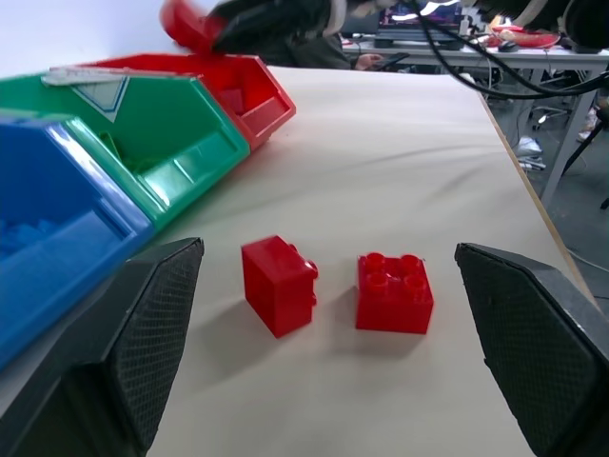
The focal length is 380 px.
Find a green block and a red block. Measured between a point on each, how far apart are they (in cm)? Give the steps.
Green block: pixel (143, 151), depth ≈ 30.5 cm
Red block: pixel (396, 300), depth ≈ 16.0 cm
Gap across the image ≈ 19.5 cm
Depth gap = 30.5 - 16.0 = 14.5 cm
Distance = √(gap across the image² + depth gap²) = √(19.5² + 14.5²) = 24.3 cm
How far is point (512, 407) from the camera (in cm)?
7.5
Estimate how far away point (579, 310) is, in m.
0.063
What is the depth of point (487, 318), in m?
0.086
